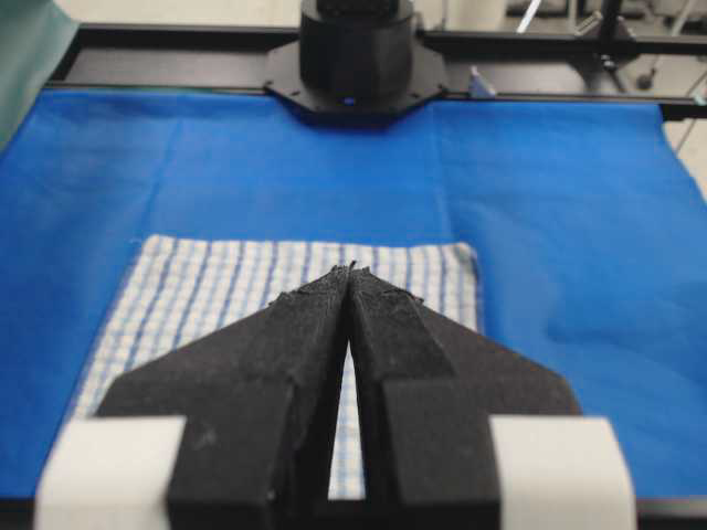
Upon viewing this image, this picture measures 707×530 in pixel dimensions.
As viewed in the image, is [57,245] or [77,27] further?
[77,27]

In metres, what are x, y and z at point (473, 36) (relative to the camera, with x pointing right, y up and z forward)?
(0.151, 0.256, 0.804)

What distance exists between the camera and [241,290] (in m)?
0.50

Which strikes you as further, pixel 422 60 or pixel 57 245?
pixel 422 60

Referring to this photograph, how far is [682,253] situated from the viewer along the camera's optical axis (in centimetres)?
53.7

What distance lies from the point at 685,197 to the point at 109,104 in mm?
531

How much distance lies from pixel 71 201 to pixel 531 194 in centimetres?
38.5

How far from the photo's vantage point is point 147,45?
0.81 m

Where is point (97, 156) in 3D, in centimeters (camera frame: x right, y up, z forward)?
(-21.7, 9.3, 62.6)

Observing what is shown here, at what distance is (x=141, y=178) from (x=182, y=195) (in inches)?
1.78

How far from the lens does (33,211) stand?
1.882ft

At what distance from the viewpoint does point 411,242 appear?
544 mm

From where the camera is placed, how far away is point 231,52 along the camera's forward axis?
789mm

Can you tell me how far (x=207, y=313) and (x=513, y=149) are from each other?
32.4cm

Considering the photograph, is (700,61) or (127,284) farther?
(700,61)

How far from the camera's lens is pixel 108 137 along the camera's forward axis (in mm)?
646

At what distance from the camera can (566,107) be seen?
0.69 m

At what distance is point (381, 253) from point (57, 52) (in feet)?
1.51

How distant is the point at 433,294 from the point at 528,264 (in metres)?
0.08

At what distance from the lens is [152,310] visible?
19.04 inches

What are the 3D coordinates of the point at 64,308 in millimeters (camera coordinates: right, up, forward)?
(-192, -33, 488)
